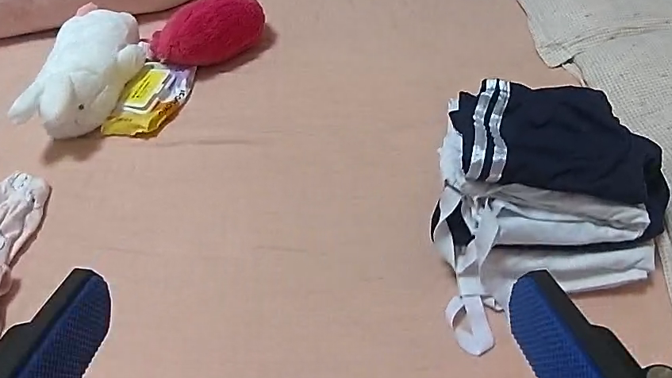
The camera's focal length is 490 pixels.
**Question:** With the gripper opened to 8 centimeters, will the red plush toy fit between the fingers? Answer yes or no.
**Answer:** No.

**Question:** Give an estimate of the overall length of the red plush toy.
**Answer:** ~18.5 centimeters.

